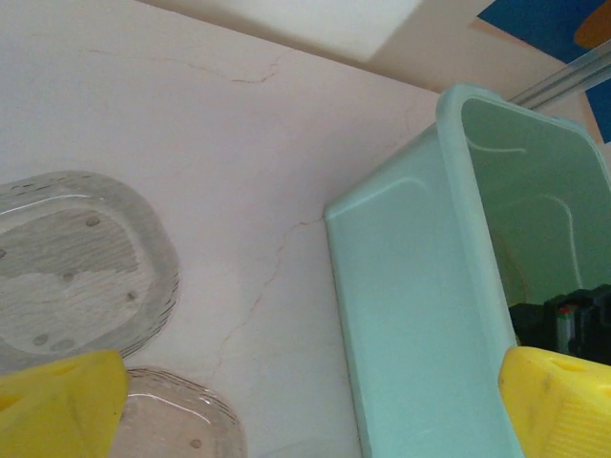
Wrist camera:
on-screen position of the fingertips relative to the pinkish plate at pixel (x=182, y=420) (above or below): above
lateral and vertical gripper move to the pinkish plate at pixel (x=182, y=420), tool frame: left by 97 millimetres, down by 184 millimetres
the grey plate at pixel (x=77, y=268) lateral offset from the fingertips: left by 173 millimetres
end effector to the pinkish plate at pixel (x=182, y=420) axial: 123 millimetres
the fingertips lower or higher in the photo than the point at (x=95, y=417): higher
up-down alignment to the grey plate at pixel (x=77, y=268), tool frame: down by 75 millimetres
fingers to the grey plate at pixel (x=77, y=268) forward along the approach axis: 167 millimetres
